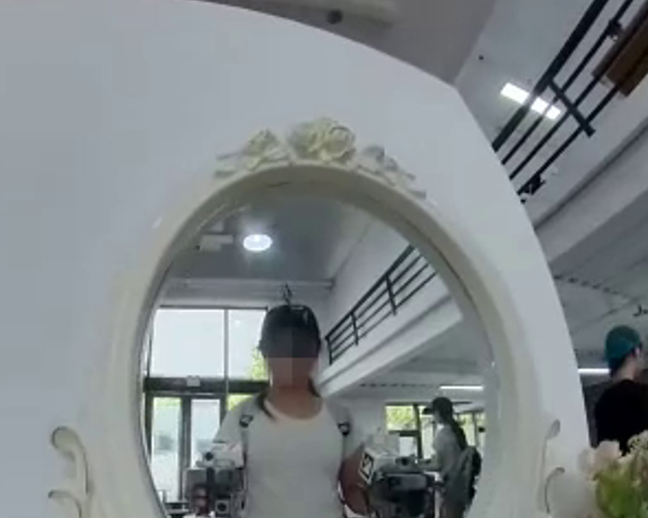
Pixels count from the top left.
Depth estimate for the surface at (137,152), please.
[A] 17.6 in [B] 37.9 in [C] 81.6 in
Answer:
A
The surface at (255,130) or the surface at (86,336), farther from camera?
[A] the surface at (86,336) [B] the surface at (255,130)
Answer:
B
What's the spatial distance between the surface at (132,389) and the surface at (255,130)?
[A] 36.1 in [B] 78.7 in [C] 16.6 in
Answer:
C
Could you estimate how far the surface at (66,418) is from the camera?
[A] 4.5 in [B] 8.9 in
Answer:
B
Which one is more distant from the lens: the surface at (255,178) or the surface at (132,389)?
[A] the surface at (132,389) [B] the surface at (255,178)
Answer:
B
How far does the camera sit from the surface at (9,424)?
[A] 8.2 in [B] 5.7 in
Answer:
A
